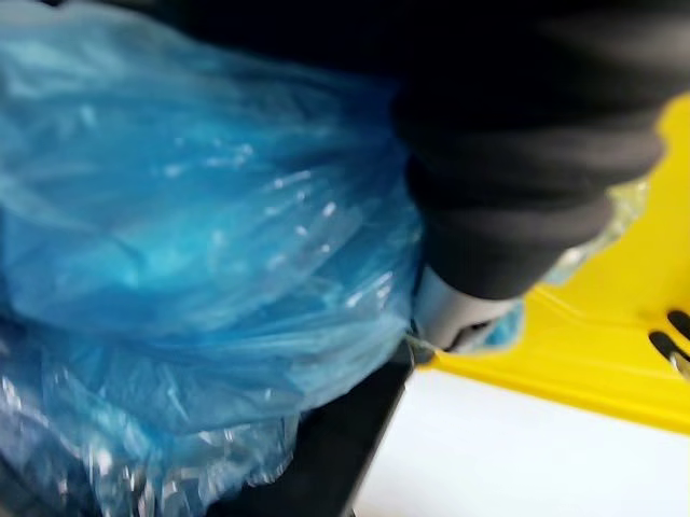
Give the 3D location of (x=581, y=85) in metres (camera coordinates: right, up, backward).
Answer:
(0.061, 0.049, -0.089)

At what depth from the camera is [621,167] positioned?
0.312 ft

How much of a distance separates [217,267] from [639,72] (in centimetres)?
12.2

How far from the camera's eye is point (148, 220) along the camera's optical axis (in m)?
0.078

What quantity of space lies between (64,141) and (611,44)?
0.452 feet

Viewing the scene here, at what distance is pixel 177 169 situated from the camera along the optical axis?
78 millimetres

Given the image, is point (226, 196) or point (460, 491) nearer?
point (226, 196)

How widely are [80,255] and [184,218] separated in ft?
0.092

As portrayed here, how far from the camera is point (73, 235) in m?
0.079

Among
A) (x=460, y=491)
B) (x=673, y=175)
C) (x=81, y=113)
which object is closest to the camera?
(x=81, y=113)

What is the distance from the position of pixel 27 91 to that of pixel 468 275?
0.379ft

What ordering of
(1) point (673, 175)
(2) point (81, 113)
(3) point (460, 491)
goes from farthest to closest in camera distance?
(3) point (460, 491) > (1) point (673, 175) > (2) point (81, 113)

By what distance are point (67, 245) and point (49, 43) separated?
4.6 centimetres

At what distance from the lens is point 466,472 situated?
453 mm

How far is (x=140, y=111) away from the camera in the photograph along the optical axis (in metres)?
0.076

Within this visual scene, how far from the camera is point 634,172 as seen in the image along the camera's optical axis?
0.100 meters

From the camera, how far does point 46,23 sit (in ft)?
0.232

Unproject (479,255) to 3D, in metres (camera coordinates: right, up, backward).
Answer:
(0.031, 0.003, -0.081)

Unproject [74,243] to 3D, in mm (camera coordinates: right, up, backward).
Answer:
(-69, 6, -79)

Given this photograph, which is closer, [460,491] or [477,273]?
[477,273]

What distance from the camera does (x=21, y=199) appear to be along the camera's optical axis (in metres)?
0.076

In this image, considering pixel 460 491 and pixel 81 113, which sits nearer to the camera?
pixel 81 113
